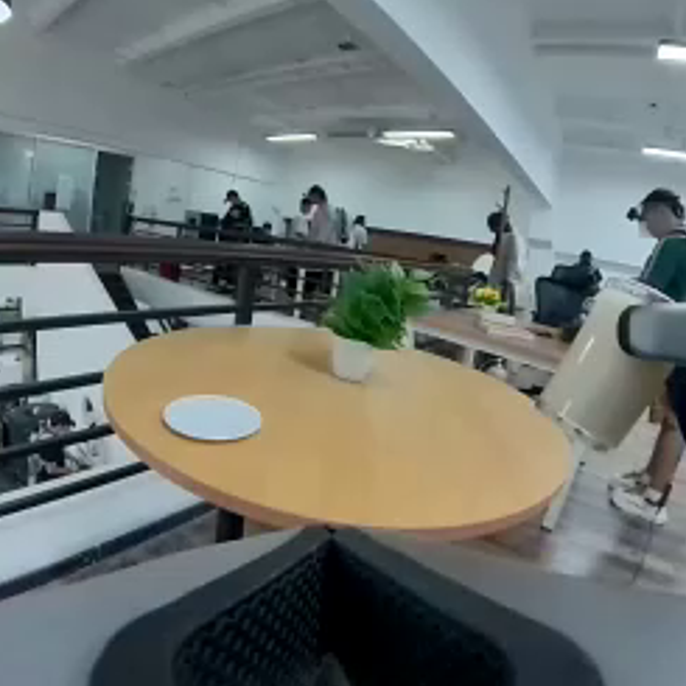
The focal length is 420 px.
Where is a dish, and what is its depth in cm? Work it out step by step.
Position in the image: (211, 421)
Edge pixels: (163, 418), (259, 418)
Size in pixels = 259 − 163 = 96 px
Real size ≈ 14.8 cm
Depth = focal length × real size ÷ size in pixels = 420 × 14.8 ÷ 96 = 64.8 cm
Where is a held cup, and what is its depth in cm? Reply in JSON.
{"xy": [609, 376], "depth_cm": 18.3}
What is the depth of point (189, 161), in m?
6.591
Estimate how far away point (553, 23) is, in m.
3.333
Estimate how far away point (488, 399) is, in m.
0.978
